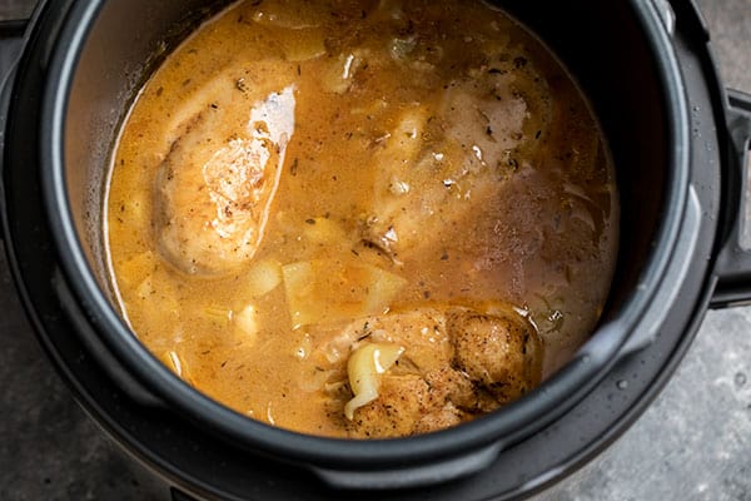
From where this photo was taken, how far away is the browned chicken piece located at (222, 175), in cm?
about 70.3cm
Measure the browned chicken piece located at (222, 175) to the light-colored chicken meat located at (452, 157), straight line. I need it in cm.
about 10.1cm
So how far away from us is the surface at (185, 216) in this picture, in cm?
about 69.6cm
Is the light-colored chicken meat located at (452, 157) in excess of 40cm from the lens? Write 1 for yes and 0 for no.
1
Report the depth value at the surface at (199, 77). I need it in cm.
about 73.9cm
